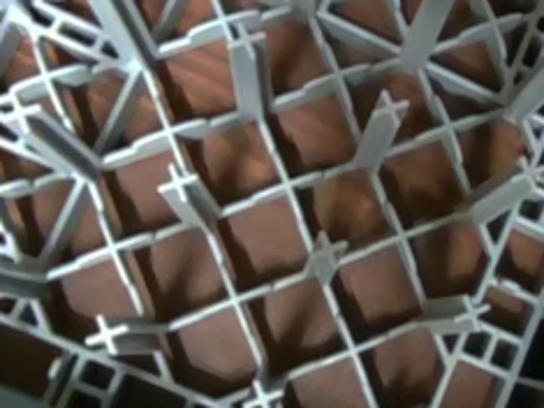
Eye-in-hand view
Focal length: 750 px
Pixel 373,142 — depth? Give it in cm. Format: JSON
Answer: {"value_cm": 29.7}
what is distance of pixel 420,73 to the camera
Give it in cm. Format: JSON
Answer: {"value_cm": 34.1}
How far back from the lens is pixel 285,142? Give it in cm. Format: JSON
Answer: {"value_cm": 34.7}
